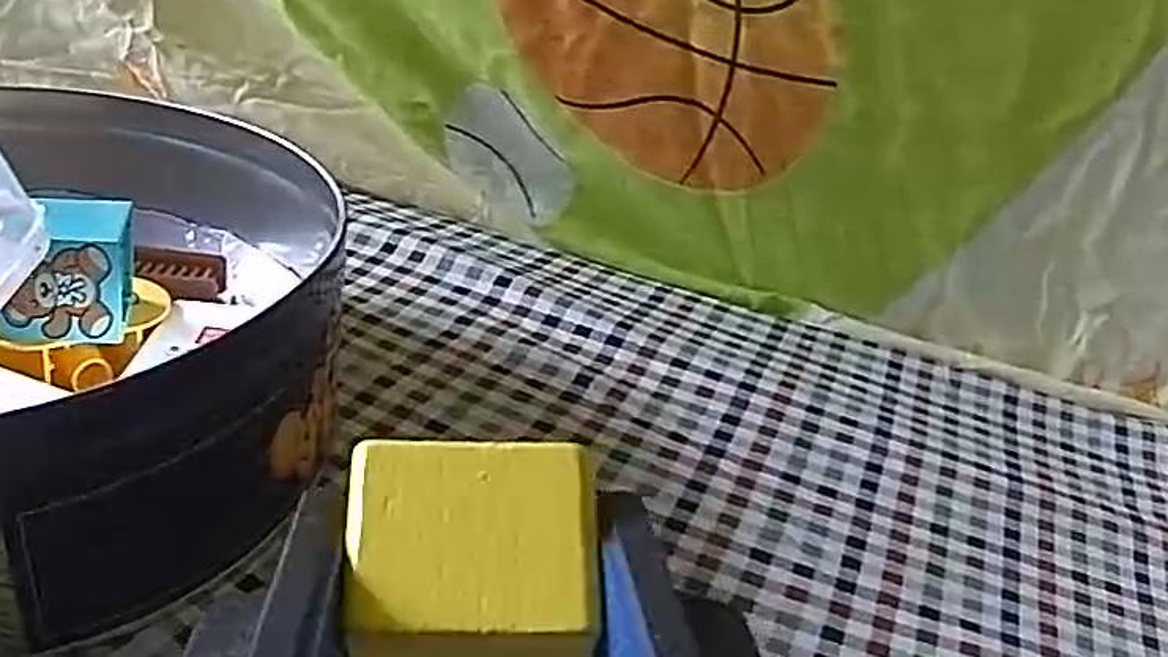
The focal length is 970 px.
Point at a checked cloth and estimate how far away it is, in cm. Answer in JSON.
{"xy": [990, 604], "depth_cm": 25.7}
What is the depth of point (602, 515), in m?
0.11
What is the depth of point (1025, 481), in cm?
31.9
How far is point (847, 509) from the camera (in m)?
0.30
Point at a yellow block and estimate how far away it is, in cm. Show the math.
Location: (473, 590)
Endpoints: (348, 568), (595, 572)
Apparent size = √((595 − 348)² + (572 − 568)²) = 247 px
Actual size ≈ 2.8 cm
Distance from the camera = focal length × actual size / apparent size = 970 × 2.8 / 247 = 11.0 cm
